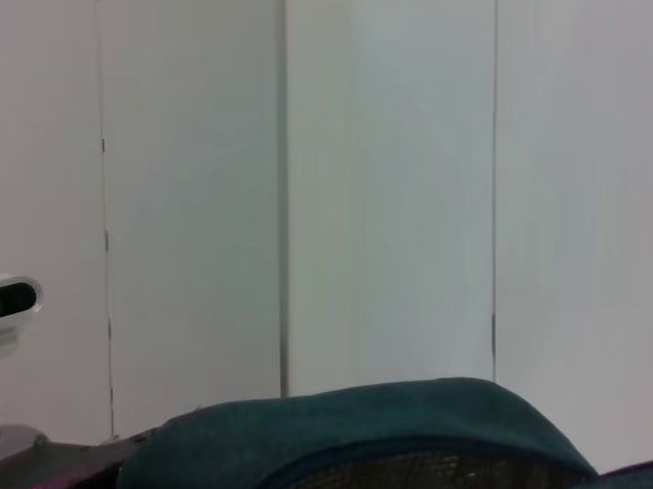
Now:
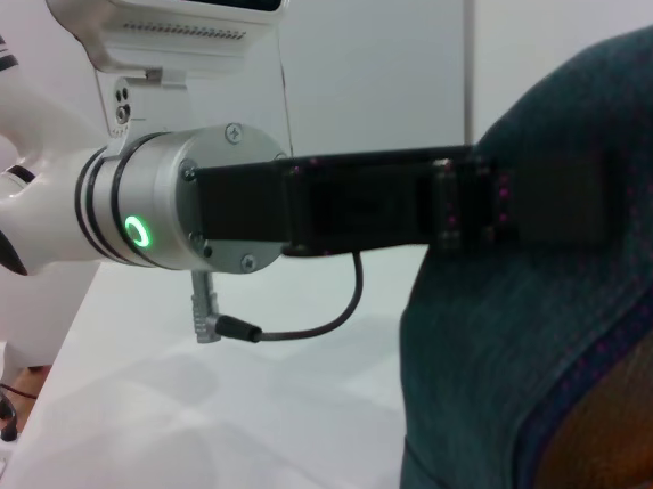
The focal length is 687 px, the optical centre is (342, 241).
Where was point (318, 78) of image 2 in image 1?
[143, 333]
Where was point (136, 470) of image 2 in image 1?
out of view
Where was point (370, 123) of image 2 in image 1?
[192, 375]
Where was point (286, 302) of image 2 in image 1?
out of view
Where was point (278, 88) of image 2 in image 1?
[103, 342]
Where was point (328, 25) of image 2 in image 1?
[156, 287]
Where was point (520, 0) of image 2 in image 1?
[319, 276]
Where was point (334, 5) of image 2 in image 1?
[162, 270]
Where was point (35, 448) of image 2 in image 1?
out of view
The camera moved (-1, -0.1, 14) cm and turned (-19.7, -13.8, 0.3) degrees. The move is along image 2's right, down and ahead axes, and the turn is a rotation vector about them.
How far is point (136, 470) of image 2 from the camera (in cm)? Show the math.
Same point in image 1: out of view, so can't triangulate
Depth by eye ≈ 36.4 cm
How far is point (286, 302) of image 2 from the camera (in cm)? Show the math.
Same point in image 1: out of view, so can't triangulate
Depth by eye ≈ 52.4 cm
